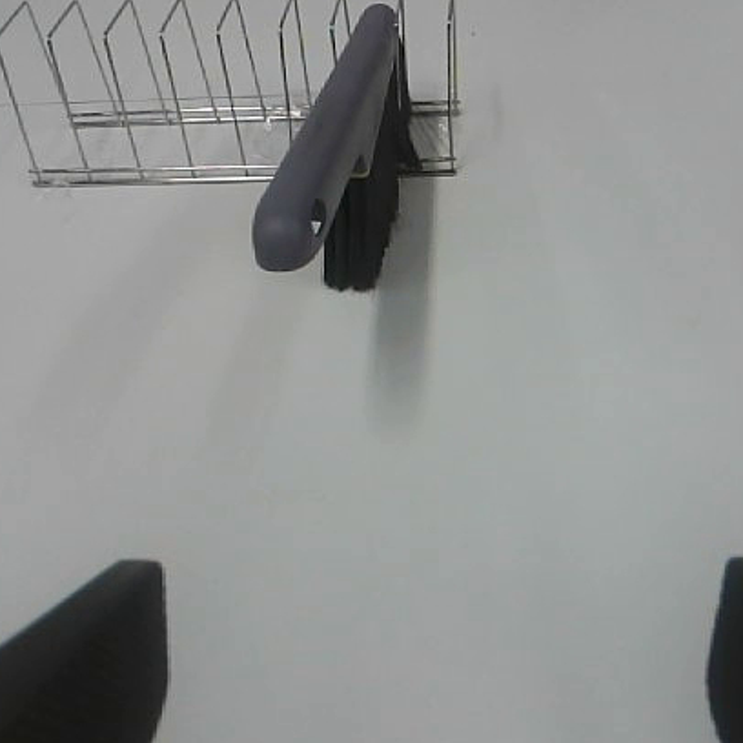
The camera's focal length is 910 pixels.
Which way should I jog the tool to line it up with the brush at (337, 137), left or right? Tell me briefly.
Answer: Compared with the jaws, the brush at (337, 137) is off to the left.
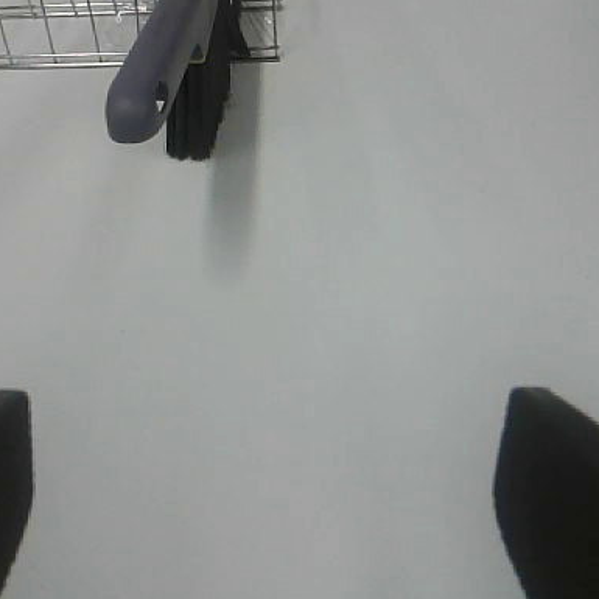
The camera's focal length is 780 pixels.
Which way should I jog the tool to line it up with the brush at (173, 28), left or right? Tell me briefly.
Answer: Compared with the jaws, the brush at (173, 28) is off to the left.
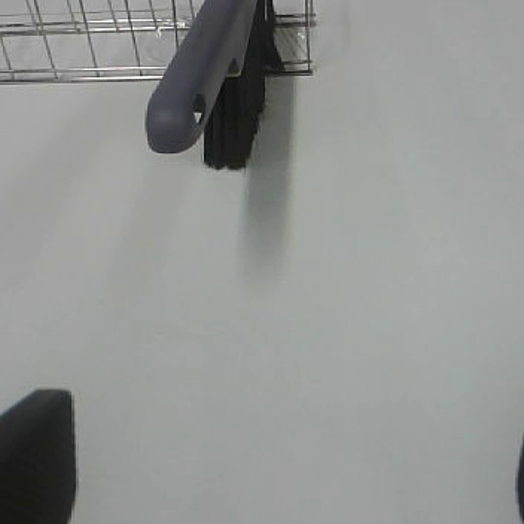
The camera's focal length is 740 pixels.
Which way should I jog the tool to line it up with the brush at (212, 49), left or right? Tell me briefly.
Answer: Compared with the jaws, the brush at (212, 49) is off to the left.
